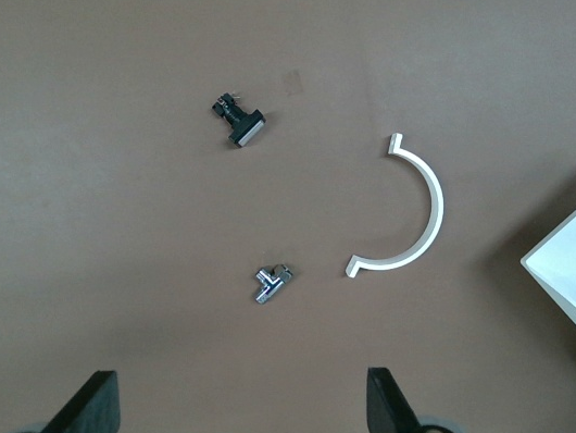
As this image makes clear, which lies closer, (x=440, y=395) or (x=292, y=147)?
(x=292, y=147)

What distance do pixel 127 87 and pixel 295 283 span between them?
0.338 metres

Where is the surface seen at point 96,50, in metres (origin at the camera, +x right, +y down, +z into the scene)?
(-0.246, -0.213, 0.529)

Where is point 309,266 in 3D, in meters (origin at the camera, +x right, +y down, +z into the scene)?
(0.028, 0.067, 0.571)

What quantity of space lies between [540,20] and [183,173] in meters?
0.499

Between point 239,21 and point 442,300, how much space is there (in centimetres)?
45.7

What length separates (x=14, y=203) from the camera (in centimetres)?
54.7

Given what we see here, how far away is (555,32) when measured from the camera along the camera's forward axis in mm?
548

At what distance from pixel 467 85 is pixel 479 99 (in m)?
0.024

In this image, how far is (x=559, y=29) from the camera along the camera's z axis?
1.798 ft

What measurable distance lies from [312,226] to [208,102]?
0.695 ft

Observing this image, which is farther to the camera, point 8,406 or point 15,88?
point 8,406

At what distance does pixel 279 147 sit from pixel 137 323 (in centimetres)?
30.9

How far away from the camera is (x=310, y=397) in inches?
23.29

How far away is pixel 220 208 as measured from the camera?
558 mm

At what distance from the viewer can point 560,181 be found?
57.1 cm

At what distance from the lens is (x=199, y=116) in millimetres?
544

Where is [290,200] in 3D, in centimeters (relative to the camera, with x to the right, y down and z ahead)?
(0.3, -2.1, 56.0)

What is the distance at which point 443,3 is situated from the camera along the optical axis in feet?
1.770

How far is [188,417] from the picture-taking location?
58.8cm
